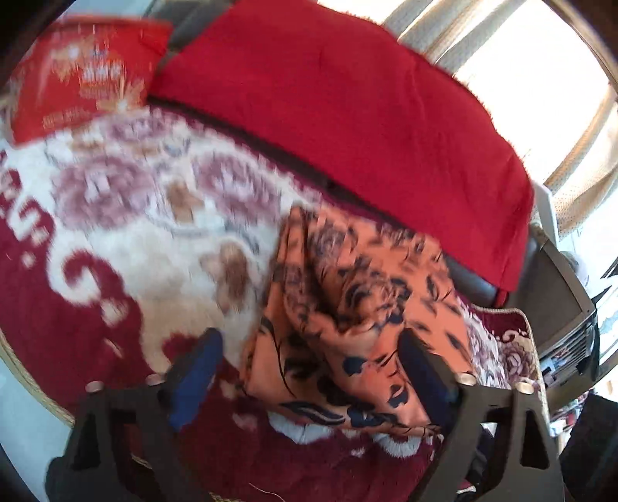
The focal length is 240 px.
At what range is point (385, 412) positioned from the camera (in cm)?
12.1

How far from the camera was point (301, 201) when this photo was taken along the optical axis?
0.349 m

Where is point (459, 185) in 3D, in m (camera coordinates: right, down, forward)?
(0.381, -0.196, 0.486)

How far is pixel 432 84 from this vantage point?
0.429 meters

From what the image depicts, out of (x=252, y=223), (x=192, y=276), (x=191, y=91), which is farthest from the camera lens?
(x=191, y=91)

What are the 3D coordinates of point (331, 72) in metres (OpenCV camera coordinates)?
(0.051, -0.428, 0.403)

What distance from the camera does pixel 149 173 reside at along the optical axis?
19.4 cm

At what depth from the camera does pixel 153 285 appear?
0.473ft

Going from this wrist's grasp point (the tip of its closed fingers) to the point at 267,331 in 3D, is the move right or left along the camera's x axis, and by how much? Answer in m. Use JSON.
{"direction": "left", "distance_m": 0.028}

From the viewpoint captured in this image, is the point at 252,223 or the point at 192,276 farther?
the point at 252,223

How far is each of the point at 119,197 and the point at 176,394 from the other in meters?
0.190

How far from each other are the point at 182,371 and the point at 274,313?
0.103 metres

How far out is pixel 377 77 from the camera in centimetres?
41.5

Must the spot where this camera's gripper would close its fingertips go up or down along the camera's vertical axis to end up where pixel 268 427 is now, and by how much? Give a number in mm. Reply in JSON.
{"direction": "down", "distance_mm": 80}

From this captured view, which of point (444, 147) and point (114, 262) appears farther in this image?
point (444, 147)

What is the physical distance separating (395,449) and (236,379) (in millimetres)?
149

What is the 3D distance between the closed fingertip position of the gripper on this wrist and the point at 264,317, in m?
0.048

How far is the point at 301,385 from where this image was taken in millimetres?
141

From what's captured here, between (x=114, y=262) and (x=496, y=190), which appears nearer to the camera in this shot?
(x=114, y=262)

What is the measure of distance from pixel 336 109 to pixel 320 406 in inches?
20.03

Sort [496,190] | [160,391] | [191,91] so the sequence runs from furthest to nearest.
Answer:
[496,190], [191,91], [160,391]

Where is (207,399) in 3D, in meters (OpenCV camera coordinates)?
(-0.066, 0.090, 0.126)

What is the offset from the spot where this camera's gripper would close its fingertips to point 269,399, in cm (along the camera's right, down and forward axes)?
(-2.4, 5.1, -0.1)

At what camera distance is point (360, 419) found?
137 mm

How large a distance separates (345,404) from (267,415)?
0.055 metres

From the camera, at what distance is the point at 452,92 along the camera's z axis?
0.437 metres

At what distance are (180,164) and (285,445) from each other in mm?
294
